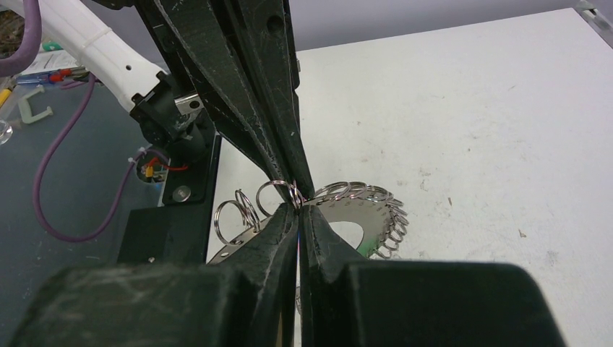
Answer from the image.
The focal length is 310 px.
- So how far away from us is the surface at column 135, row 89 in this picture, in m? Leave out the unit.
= 0.409
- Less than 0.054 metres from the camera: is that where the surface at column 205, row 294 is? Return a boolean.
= true
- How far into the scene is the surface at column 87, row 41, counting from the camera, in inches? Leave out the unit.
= 15.0
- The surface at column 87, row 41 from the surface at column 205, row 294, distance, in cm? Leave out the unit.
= 46.2
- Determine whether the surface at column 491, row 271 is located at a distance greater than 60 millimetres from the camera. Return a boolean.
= false
